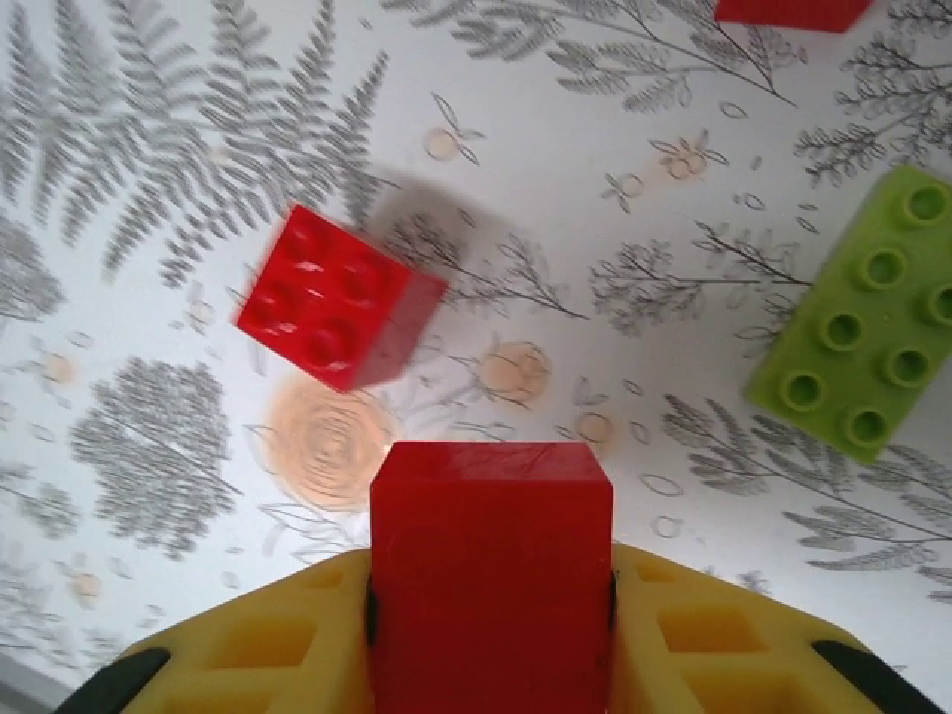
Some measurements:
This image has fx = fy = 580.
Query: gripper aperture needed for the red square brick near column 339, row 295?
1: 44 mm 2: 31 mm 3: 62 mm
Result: 2
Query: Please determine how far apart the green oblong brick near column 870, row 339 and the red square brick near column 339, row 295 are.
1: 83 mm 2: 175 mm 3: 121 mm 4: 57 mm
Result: 3
